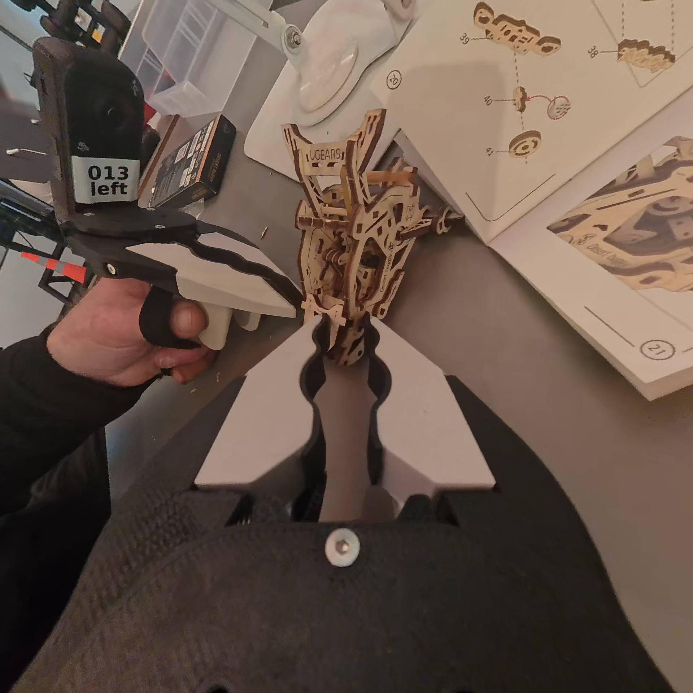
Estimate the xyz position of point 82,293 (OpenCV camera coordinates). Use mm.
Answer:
(-3354, -675, 3689)

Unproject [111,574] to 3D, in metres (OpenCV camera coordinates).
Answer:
(-0.040, 0.039, 0.049)

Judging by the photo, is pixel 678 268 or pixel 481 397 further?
pixel 481 397

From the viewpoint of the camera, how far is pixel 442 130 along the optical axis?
127 mm

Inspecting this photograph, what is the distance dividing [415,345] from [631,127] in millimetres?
117

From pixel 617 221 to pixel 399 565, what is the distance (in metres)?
0.126

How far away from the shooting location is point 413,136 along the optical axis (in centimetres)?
12.9

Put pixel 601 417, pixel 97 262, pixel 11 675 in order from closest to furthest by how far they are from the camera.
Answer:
pixel 601 417, pixel 97 262, pixel 11 675

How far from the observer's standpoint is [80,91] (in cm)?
15.0

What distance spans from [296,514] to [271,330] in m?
0.126

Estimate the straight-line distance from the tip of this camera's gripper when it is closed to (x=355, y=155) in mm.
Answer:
71

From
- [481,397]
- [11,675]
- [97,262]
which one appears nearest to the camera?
[481,397]

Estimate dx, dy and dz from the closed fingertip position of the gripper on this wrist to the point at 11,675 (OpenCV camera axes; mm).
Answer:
(-251, 260, 64)

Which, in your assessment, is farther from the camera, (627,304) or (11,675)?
(11,675)

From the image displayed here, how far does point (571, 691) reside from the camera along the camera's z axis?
3.6cm

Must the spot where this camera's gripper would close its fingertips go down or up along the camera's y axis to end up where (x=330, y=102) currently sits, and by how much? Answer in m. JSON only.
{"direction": "up", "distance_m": 0.184}

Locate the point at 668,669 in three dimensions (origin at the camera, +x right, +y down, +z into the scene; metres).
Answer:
(0.088, 0.088, 0.079)

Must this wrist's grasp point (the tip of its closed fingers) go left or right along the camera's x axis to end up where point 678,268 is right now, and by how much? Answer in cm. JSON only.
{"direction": "right", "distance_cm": 9.5}

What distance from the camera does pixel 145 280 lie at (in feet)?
0.517

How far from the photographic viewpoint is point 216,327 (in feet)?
0.595

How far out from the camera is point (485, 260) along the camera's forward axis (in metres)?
0.138

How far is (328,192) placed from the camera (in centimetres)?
13.3

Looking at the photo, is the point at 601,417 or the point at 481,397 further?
the point at 481,397

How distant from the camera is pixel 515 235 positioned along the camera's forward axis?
127mm

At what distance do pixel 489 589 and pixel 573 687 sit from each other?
0.012m

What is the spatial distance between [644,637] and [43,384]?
1.084ft
